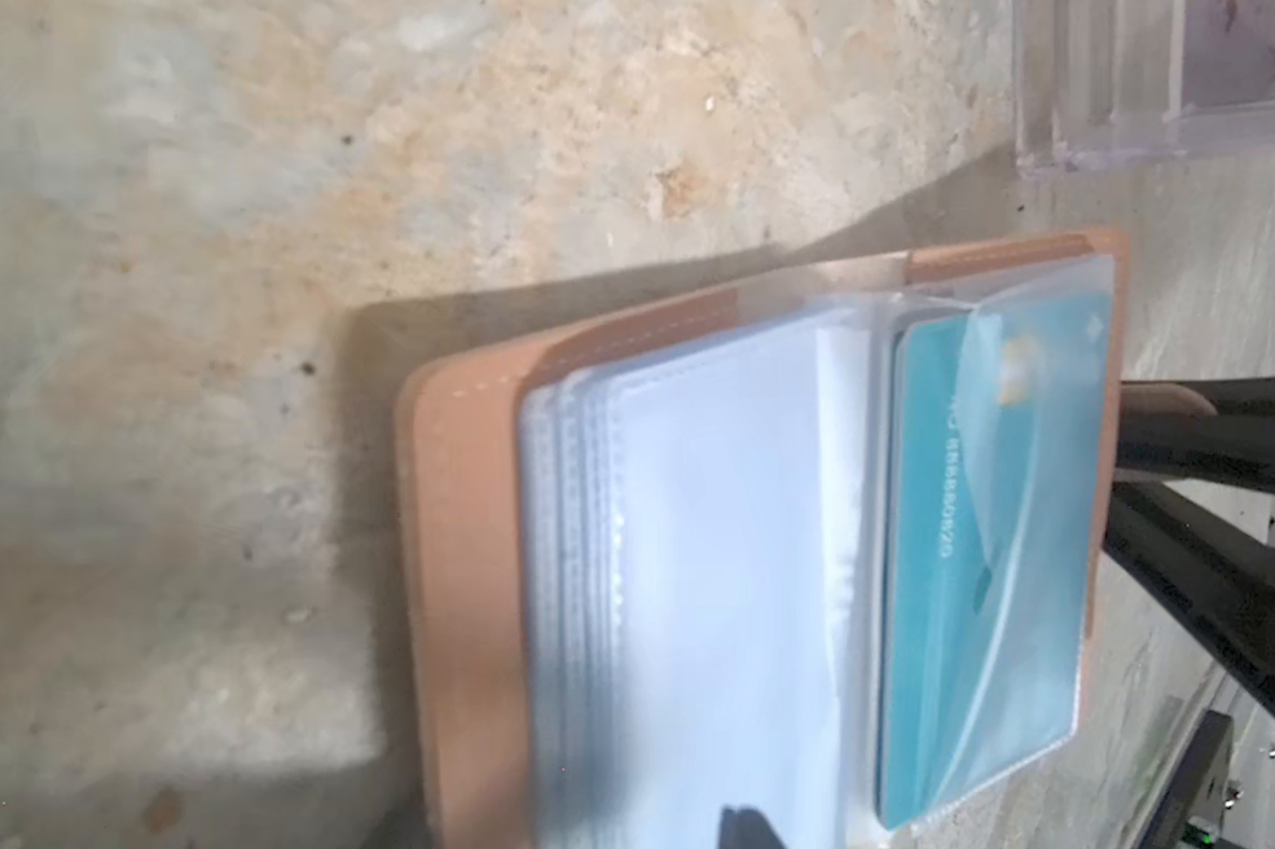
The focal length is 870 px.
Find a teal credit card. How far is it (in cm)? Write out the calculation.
Position in the image: (997, 378)
Endpoints: (984, 782), (1003, 304)
Size in the image = √((1003 − 984)² + (782 − 304)²) = 478 px
Actual size ≈ 7.7 cm
Depth = focal length × actual size ÷ size in the image = 870 × 7.7 ÷ 478 = 14.0 cm
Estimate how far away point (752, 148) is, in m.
0.12
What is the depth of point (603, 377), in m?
0.09
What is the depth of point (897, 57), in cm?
14.7
